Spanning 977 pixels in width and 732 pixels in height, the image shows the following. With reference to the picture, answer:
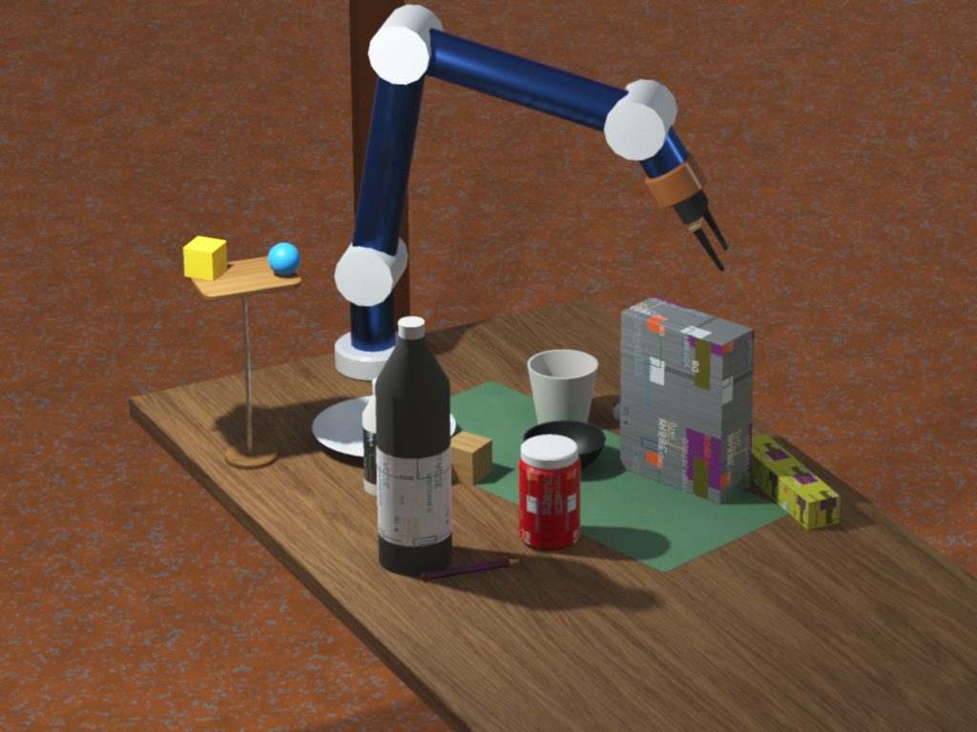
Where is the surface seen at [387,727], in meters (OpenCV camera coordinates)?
(-0.154, 0.552, 5.749)

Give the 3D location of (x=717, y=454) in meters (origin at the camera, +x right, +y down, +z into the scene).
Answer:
(0.281, 0.108, 4.607)

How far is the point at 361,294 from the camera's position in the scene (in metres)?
4.924

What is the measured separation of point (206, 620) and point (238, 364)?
0.989 metres

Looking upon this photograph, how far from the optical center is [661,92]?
477.3 centimetres

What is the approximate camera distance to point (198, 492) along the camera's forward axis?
21.277ft

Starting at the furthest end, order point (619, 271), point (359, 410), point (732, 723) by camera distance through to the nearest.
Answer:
point (619, 271) > point (359, 410) > point (732, 723)

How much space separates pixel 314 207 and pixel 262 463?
2963 millimetres

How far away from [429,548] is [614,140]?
0.623 metres

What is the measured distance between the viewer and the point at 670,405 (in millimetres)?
4633

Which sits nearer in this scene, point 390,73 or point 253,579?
point 390,73

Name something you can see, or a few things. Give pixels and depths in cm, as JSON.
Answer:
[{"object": "bottle", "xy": [413, 457], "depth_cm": 440.2}, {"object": "box", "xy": [686, 398], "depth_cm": 461.2}]

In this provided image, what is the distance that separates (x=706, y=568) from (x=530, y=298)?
109.49 inches

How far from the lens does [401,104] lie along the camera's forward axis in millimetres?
4815

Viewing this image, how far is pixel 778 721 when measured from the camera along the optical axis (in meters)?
4.149

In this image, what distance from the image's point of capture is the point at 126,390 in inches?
270.32

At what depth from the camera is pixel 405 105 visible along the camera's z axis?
4818 millimetres

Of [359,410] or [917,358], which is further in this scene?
[917,358]
